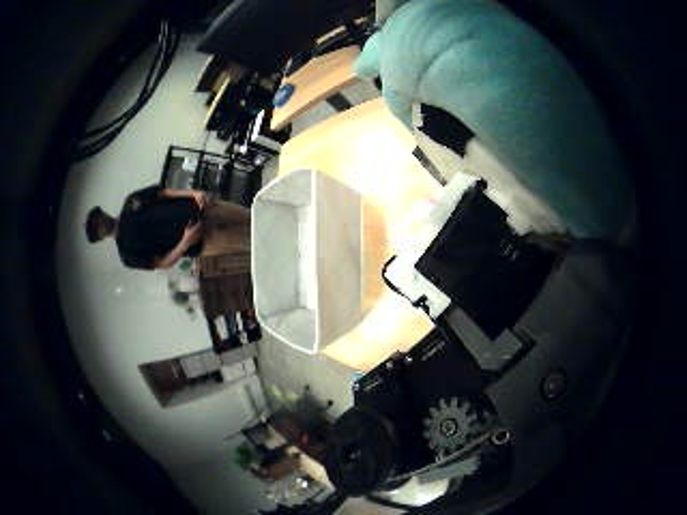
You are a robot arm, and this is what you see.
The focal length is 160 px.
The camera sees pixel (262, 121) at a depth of 61.8 in.
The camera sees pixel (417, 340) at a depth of 12.0 in.
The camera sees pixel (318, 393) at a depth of 61.8 in.
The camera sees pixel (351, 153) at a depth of 15.4 in.
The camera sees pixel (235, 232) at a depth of 43.8 in.
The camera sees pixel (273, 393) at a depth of 86.8 in.
